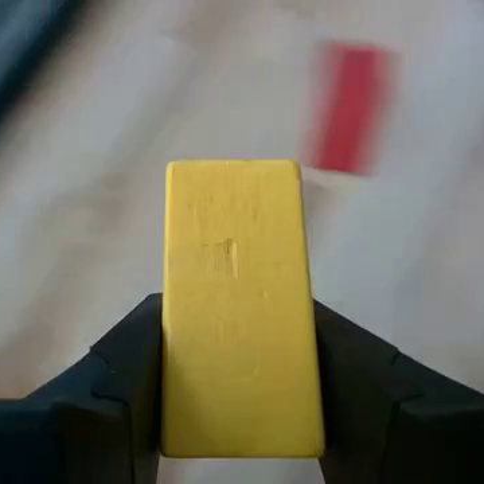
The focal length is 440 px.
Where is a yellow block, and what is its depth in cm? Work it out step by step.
Location: (242, 390)
Opposite edges: (242, 162), (242, 456)
Span in the image = 456 - 162 = 294 px
Real span ≈ 6.1 cm
Depth = focal length × real span / span in the image = 440 × 6.1 / 294 = 9.1 cm
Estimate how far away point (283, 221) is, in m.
0.096
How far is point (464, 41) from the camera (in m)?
0.238
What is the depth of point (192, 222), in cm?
9.6
